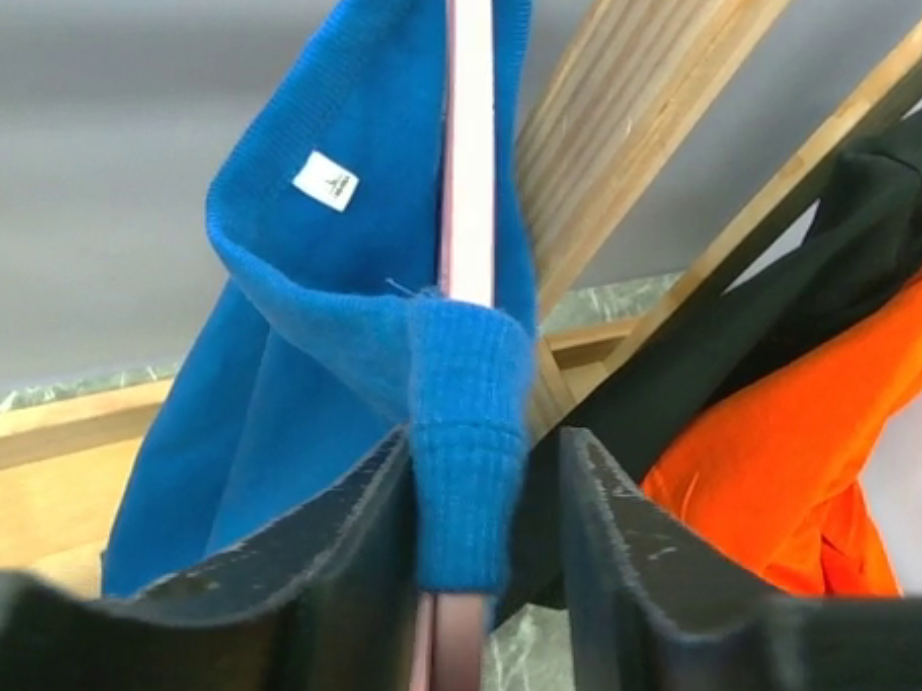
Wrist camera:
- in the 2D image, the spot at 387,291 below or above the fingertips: above
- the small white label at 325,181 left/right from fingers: 4.6 cm left
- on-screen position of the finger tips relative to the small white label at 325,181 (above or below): below
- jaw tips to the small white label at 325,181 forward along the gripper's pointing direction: 7.5 cm
